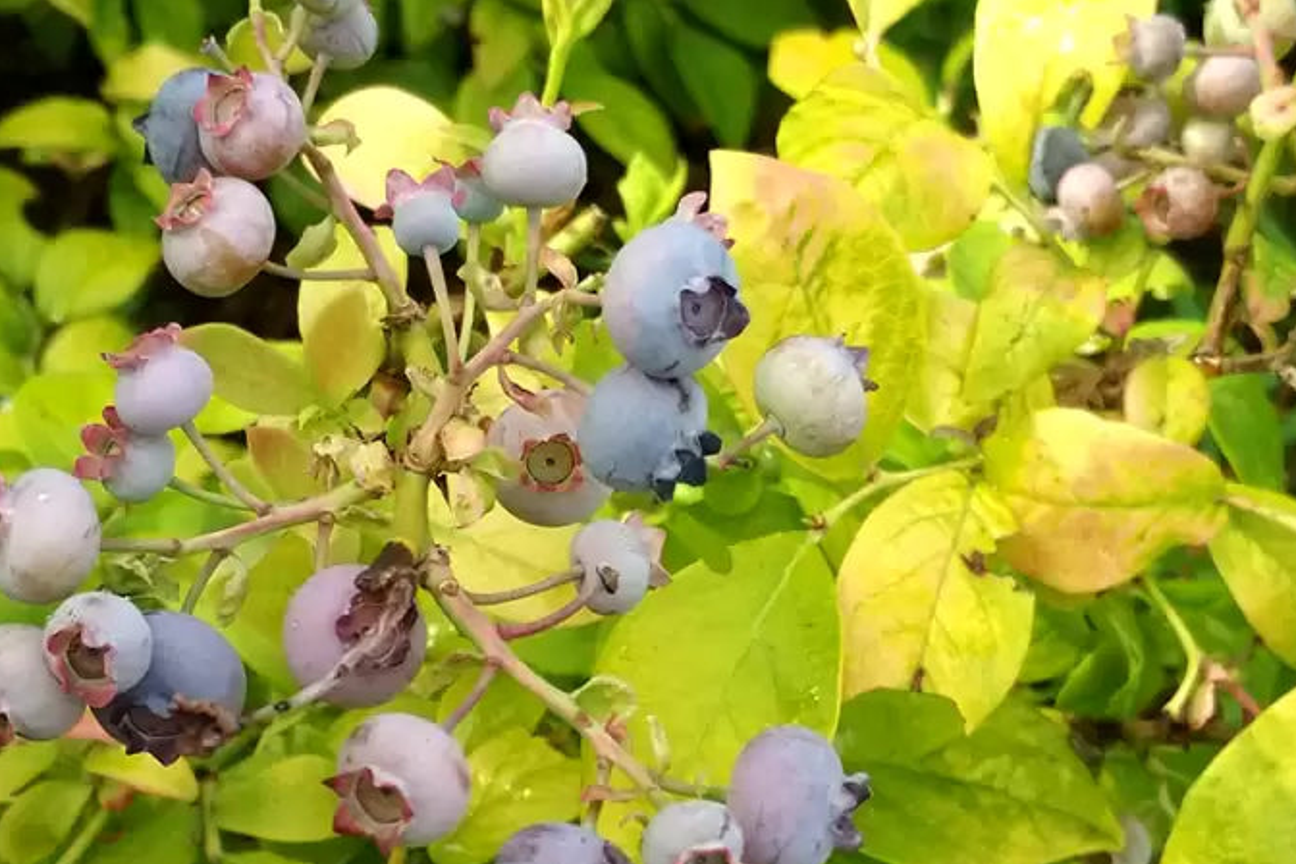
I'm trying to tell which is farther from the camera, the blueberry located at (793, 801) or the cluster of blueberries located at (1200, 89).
cluster of blueberries

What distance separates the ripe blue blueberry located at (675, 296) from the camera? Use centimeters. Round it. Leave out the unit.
21

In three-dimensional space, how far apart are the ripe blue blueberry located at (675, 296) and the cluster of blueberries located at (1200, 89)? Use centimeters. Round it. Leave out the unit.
10

